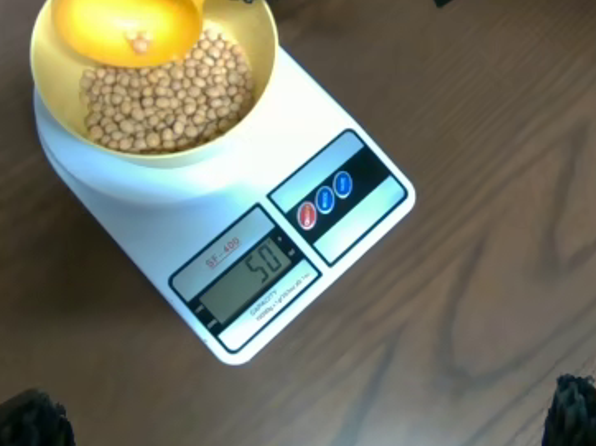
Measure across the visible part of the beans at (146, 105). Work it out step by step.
Actual span ≈ 9.4 cm
Edges: (85, 126), (251, 71)
Span in the image = sqrt((251 - 85)^2 + (126 - 71)^2) = 175 px
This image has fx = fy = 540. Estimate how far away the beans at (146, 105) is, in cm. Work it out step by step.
Distance = focal length * actual span / span in the image = 540 * 9.4 / 175 = 29.0 cm
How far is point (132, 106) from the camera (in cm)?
28.1
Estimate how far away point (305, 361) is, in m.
0.306
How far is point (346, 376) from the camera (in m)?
0.306
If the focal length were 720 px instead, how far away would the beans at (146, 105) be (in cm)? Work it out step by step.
Distance = focal length * actual span / span in the image = 720 * 9.4 / 175 = 38.7 cm
